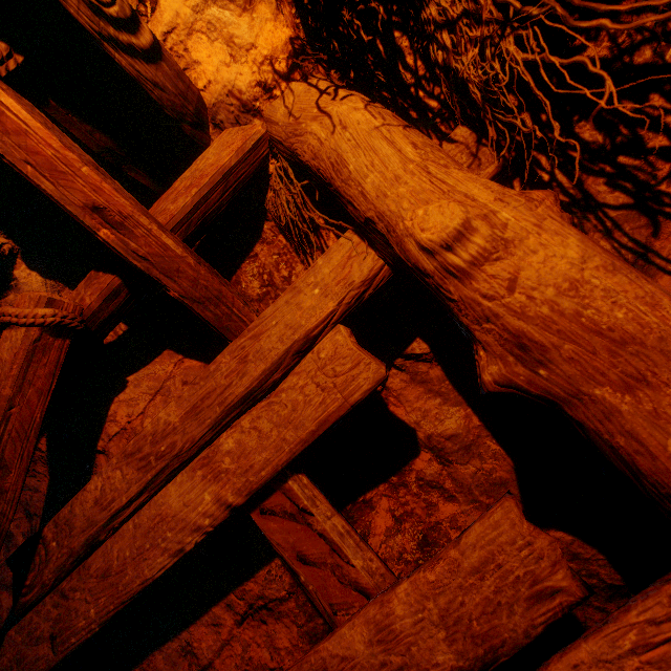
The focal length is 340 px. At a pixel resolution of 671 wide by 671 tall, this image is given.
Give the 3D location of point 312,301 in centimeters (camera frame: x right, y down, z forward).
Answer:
(-8, -13, 125)

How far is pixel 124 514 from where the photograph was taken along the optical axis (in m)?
1.35

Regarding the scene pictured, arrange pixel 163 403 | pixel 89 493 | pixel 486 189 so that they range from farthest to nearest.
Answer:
pixel 163 403, pixel 89 493, pixel 486 189

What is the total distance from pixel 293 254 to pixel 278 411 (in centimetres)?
85

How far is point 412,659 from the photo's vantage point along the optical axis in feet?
2.81

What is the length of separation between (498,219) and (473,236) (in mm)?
89

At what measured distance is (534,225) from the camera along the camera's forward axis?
0.77m

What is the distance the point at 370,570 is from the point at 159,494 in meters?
0.82

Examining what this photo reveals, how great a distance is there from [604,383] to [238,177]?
56.5 inches

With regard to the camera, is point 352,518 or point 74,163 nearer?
point 74,163

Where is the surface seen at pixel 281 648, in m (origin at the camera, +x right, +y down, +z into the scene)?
(-0.22, 1.29, 1.38)

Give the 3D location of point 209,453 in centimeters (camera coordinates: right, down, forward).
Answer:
(-47, 44, 124)

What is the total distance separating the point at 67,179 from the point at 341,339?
108 centimetres

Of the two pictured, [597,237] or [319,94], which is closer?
[319,94]

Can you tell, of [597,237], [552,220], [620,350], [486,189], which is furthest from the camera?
[597,237]

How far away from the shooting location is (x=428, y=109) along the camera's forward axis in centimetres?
150

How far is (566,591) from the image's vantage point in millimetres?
785

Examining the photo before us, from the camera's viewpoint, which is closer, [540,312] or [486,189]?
[540,312]

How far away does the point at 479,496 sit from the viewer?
137 centimetres

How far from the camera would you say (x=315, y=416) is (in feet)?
3.71

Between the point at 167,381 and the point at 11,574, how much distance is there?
1.37m

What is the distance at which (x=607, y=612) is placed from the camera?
120 cm

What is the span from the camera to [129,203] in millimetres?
1218
